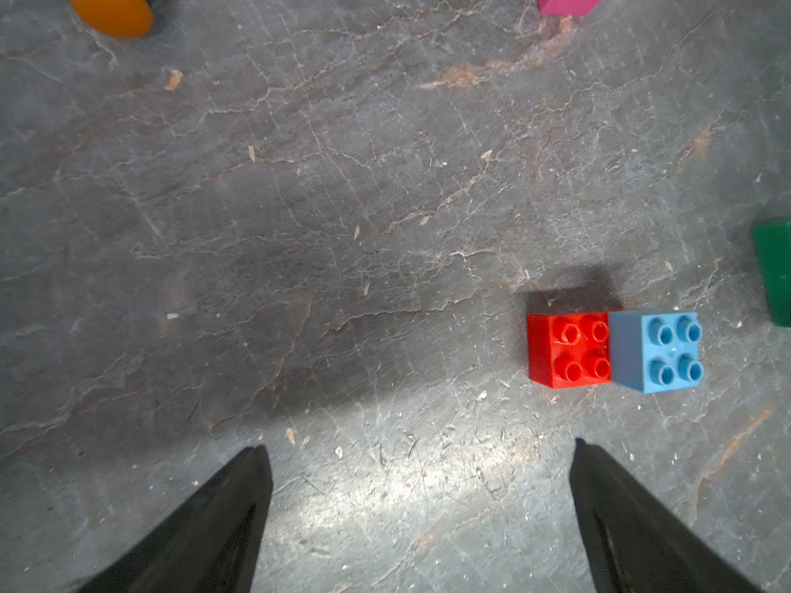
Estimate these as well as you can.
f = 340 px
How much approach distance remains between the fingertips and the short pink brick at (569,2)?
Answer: 16.5 centimetres
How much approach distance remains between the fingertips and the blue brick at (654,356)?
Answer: 5.6 centimetres
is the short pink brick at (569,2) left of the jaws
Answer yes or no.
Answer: No
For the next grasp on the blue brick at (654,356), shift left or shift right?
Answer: Right
